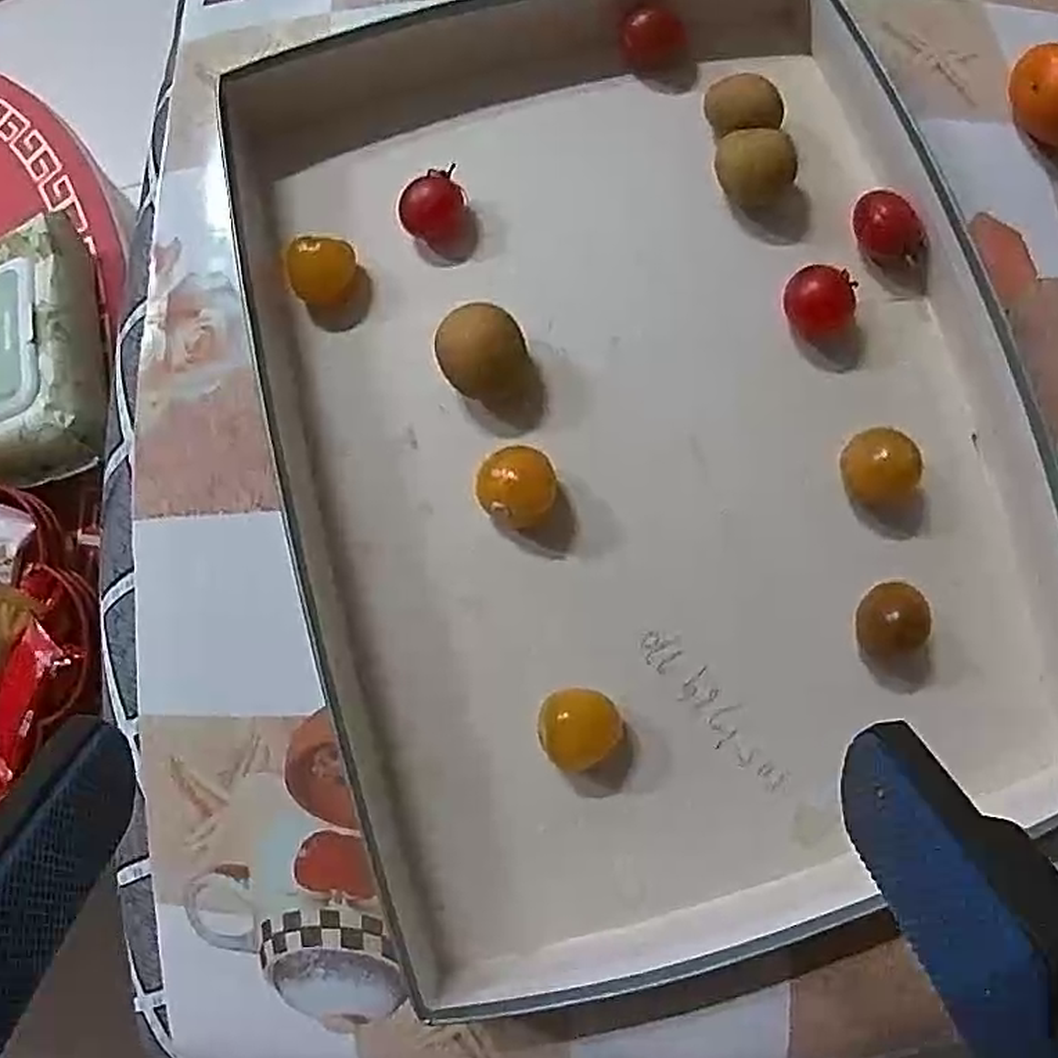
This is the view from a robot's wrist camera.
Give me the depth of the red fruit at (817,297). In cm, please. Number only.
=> 23.3
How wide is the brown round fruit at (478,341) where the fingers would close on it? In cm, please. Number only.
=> 2.5
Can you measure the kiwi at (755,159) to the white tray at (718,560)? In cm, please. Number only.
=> 12.2
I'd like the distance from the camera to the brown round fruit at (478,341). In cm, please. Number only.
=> 23.5
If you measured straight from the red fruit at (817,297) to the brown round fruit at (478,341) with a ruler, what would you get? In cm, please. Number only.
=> 10.1
